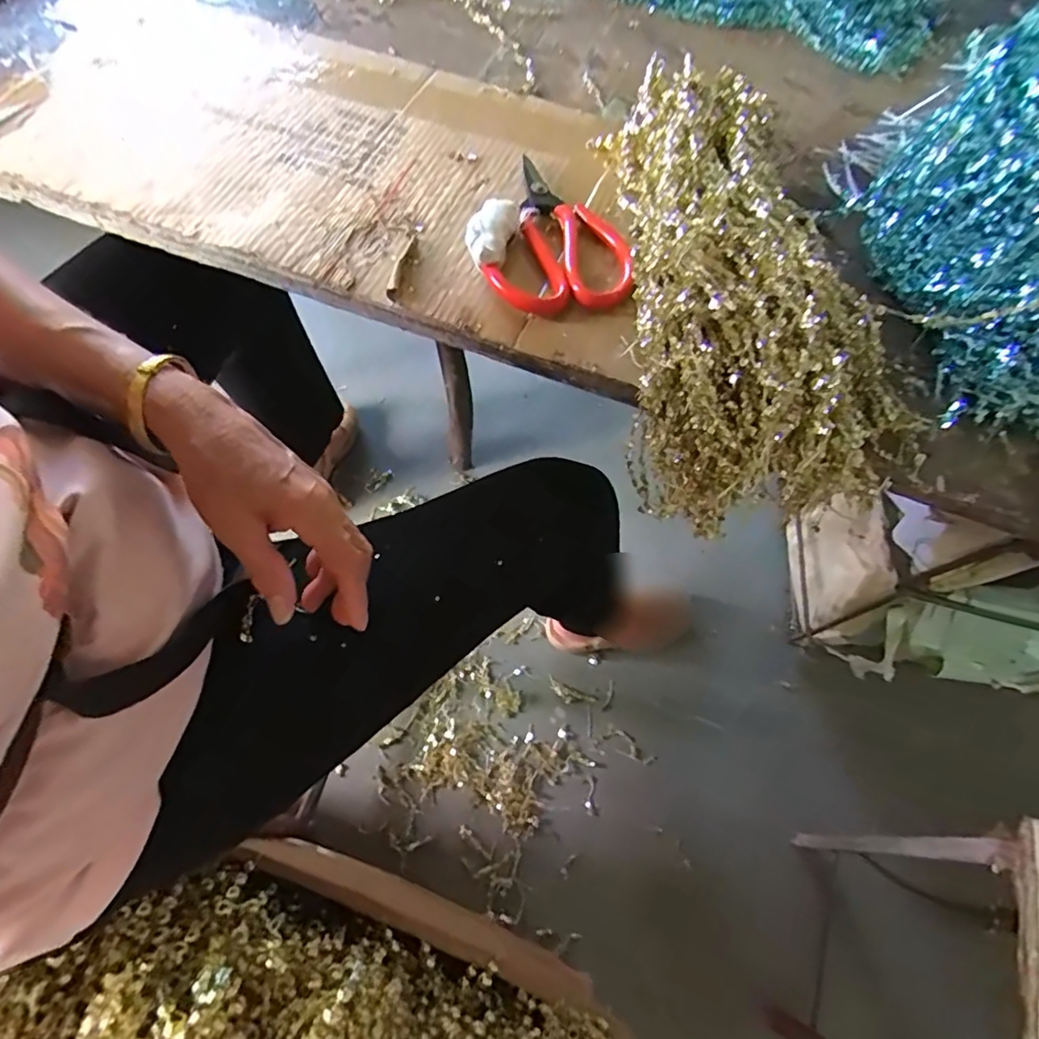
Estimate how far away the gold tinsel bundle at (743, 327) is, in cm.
41.8
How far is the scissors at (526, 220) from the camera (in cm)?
43.5
